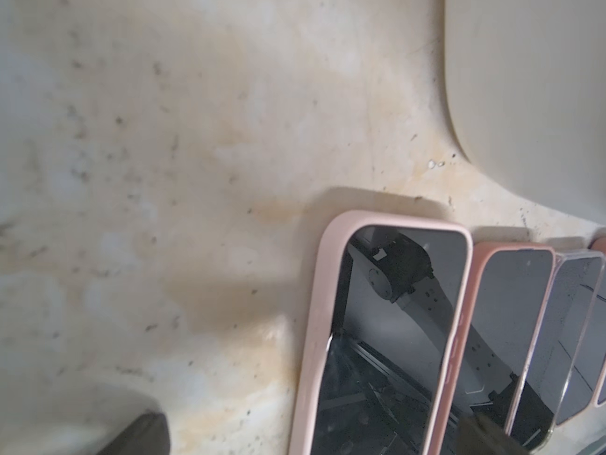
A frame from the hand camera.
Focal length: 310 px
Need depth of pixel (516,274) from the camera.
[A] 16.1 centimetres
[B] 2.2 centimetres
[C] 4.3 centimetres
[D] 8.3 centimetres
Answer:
[A] 16.1 centimetres
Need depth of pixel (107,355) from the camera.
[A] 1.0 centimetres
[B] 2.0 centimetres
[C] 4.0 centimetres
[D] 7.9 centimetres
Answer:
[D] 7.9 centimetres
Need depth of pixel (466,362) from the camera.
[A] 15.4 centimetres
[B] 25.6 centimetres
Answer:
[A] 15.4 centimetres
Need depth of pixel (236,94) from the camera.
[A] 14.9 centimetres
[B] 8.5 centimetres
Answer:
[B] 8.5 centimetres
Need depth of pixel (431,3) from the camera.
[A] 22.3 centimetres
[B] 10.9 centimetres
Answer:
[B] 10.9 centimetres
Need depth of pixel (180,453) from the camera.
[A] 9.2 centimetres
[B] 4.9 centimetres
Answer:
[A] 9.2 centimetres
